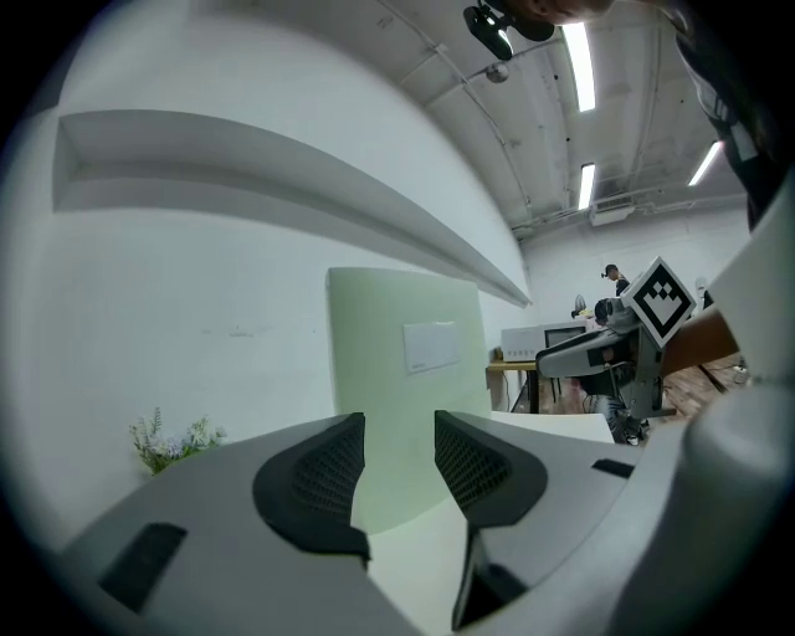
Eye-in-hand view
Operator: The pale rectangular label at (431,347) — how wide is it in reality?
Robot: around 57 mm
